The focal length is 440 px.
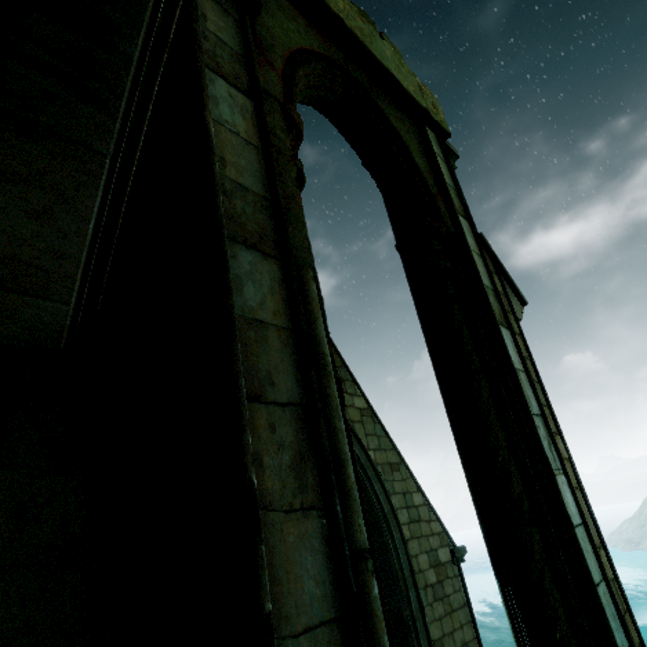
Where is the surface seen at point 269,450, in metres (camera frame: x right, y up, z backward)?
(-0.22, -0.50, -1.69)

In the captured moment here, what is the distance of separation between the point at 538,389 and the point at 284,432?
407 centimetres

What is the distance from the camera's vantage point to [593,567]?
3.73 meters

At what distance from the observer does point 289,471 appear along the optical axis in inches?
67.4

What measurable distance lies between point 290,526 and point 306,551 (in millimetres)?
117

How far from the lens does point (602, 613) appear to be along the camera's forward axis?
341 centimetres

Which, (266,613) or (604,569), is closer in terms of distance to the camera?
(266,613)

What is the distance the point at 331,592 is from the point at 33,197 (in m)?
1.82

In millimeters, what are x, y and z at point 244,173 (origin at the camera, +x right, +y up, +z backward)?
(-435, 792, -2429)

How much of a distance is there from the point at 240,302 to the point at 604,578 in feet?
13.4

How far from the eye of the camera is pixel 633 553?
5418 cm

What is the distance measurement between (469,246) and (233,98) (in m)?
3.17

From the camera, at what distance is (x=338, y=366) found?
935 cm

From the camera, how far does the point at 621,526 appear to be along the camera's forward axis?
223 feet

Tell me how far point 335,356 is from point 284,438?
7651mm

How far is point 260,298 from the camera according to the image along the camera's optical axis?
206 cm

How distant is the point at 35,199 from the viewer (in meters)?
1.57

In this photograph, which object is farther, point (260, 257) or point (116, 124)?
point (260, 257)

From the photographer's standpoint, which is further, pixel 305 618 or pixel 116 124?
pixel 116 124

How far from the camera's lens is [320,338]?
2284 mm

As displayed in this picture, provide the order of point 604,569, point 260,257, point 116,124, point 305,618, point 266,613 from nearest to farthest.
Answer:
point 266,613 < point 305,618 < point 116,124 < point 260,257 < point 604,569

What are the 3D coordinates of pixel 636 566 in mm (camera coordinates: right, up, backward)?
(36826, -28918, -51852)

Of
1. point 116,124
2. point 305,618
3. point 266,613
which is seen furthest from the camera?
point 116,124
